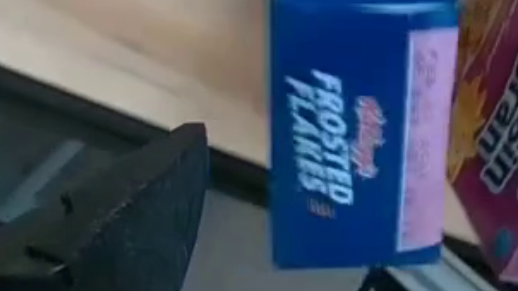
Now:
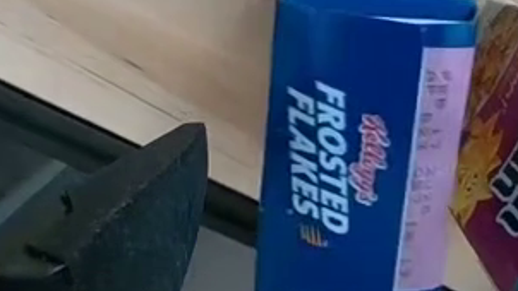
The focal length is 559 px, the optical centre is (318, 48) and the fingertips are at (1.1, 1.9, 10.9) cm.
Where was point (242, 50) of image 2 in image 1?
[236, 26]
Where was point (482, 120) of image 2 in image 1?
[468, 82]
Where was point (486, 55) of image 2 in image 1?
[471, 16]
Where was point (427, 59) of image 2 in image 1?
[414, 42]
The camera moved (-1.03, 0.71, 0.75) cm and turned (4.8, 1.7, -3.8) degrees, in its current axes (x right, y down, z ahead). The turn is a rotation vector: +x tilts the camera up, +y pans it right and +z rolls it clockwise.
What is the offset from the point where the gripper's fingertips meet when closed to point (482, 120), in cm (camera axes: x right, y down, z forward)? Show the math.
Same point in image 1: (468, 82)
Lens distortion: small
Without the rotation = (468, 82) rotated by (-4.8, -1.7, 3.8) degrees = (448, 138)
Disparity in x = 448 − 482 = -34 px
Pixels from centre = 448 − 318 = 130 px
Depth = (focal length × move right − pixels from centre × move ahead) / disparity = (559 × (-1.03) − 130 × 0.75) / (-34) = (-575.77 − 97.5) / (-34) = -673.27 / (-34) = 19.8 cm
Right of the camera = (x − centre x) × depth / focal length = (482 − 318) × 19.8 / 559 = 5.8 cm
Down from the camera = (y − centre y) × depth / focal length = (120 − 48) × 19.8 / 559 = 2.6 cm
Offset = (right, down, depth) − fingertips = (5.8, 2.6, 19.8) − (1.1, 1.9, 10.9) = (4.7, 0.7, 8.9) cm
Is that point where the fingertips would close? no
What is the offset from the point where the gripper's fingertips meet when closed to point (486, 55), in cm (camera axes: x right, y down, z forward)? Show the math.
Same point in image 1: (471, 16)
Lens distortion: small
Without the rotation = (471, 16) rotated by (-4.8, -1.7, 3.8) degrees = (453, 72)
Disparity in x = 453 − 486 = -33 px
Pixels from centre = 453 − 318 = 135 px
Depth = (focal length × move right − pixels from centre × move ahead) / disparity = (559 × (-1.03) − 135 × 0.75) / (-33) = (-575.77 − 101.25) / (-33) = -677.02 / (-33) = 20.5 cm
Right of the camera = (x − centre x) × depth / focal length = (486 − 318) × 20.5 / 559 = 6.2 cm
Down from the camera = (y − centre y) × depth / focal length = (55 − 48) × 20.5 / 559 = 0.3 cm
Offset = (right, down, depth) − fingertips = (6.2, 0.3, 20.5) − (1.1, 1.9, 10.9) = (5.1, -1.6, 9.6) cm
Is that point where the fingertips would close? no
